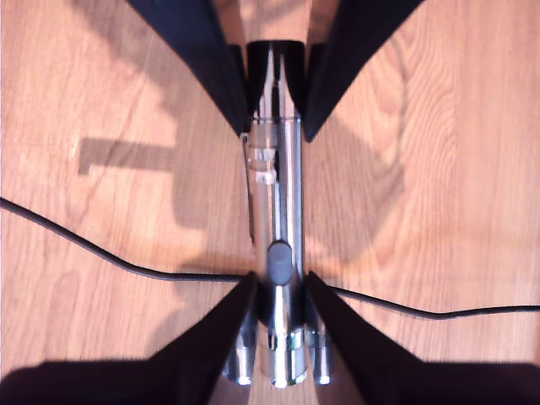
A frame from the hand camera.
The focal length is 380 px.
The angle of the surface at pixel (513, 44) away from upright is 90°.
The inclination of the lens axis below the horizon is 73°.
